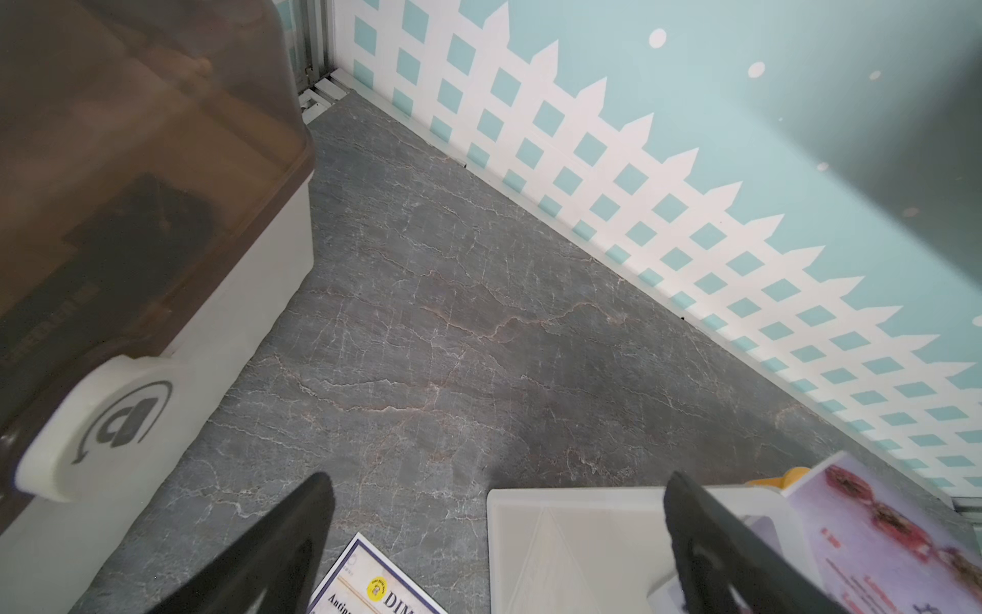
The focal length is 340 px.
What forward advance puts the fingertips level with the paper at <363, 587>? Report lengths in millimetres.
69 mm
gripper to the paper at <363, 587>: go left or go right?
left
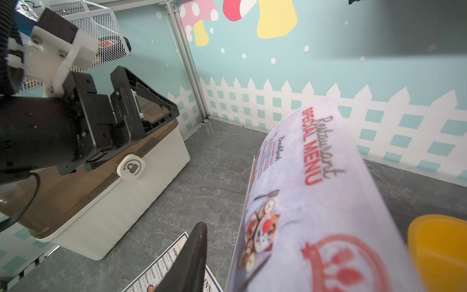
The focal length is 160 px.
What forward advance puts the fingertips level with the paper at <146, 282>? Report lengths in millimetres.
101 mm
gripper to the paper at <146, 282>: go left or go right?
left
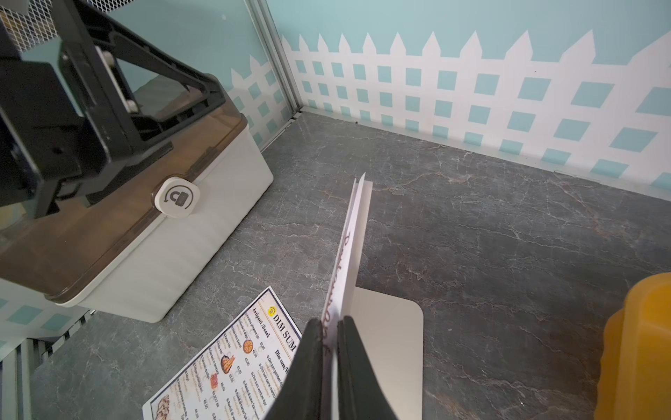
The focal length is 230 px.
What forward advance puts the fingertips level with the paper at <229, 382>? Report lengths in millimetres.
108 mm
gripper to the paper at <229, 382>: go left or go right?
left
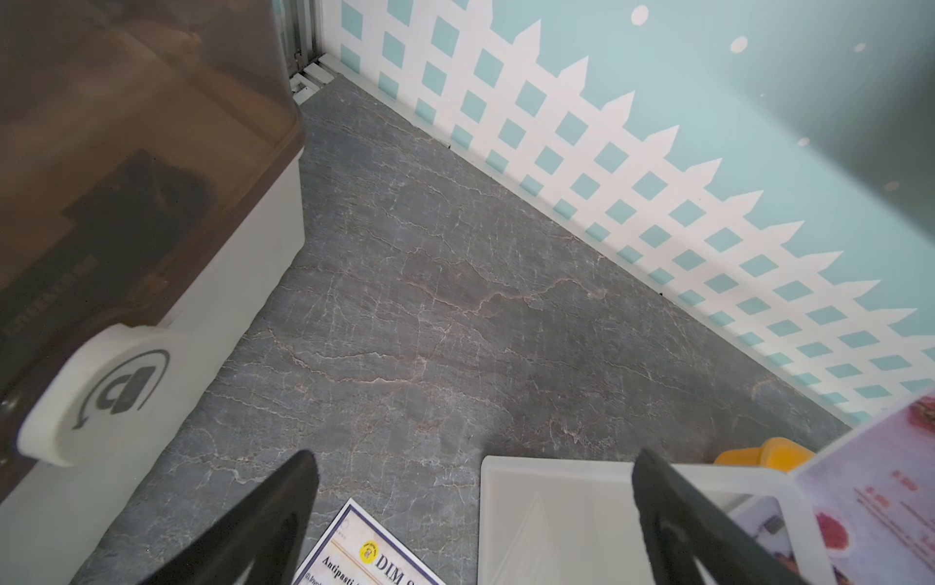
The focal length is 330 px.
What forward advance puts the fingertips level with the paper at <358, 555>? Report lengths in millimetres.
68 mm
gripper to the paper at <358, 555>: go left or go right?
left
